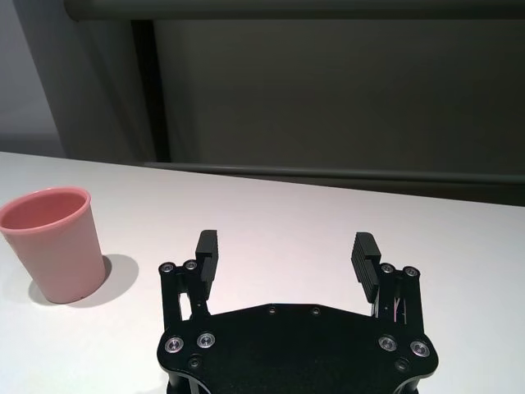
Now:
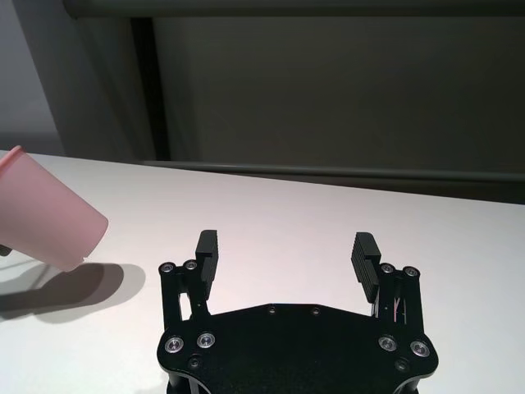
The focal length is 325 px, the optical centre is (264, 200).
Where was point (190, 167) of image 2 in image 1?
[190, 169]
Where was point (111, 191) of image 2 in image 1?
[110, 192]
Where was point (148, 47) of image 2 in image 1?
[148, 49]
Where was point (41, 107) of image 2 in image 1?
[41, 108]
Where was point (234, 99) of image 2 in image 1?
[234, 101]
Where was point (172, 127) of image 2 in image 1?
[172, 129]
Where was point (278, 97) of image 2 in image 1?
[278, 99]
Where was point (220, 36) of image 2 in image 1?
[220, 38]
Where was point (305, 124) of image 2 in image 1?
[305, 126]
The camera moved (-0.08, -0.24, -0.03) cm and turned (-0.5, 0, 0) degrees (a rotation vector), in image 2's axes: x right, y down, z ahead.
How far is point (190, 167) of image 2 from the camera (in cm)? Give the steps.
Same point in image 1: (190, 169)
Lens distortion: small
Without the rotation = (190, 169) rotated by (0.5, 0, 0) degrees = (190, 166)
Shift in y = 166 - 167 = -1 px, too small to triangulate
Depth ≈ 79.2 cm
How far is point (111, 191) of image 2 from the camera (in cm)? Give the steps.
Same point in image 1: (110, 192)
Lens distortion: small
Without the rotation = (110, 192) rotated by (0.5, 0, 0) degrees = (110, 189)
Shift in y = 189 - 191 = -2 px, too small to triangulate
Depth ≈ 44.4 cm
